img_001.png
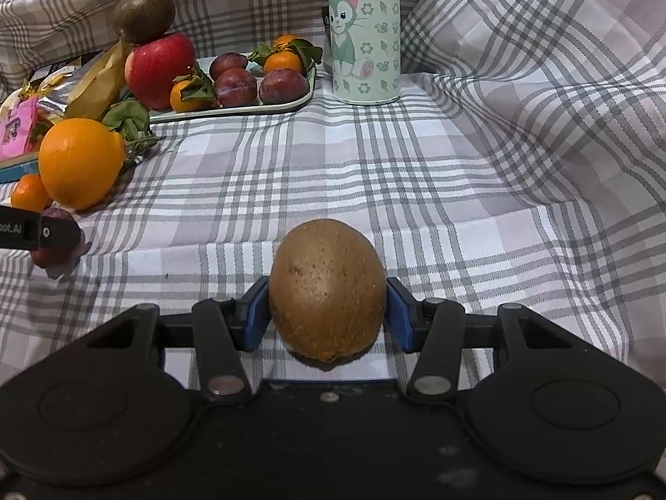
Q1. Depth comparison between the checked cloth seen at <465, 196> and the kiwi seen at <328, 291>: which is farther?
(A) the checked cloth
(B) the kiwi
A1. (A)

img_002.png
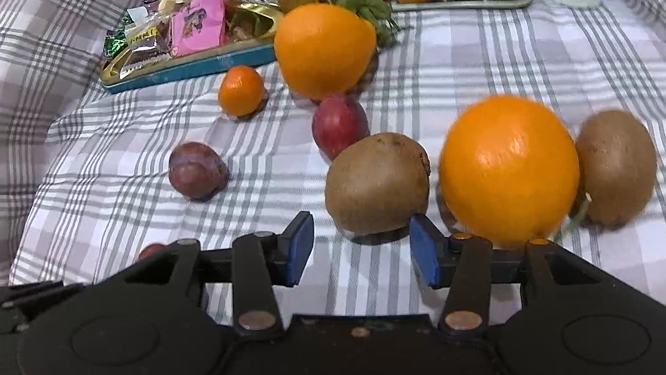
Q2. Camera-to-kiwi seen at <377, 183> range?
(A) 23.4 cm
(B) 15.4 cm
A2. (B)

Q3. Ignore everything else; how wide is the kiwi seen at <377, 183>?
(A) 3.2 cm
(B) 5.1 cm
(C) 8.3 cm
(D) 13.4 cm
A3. (B)

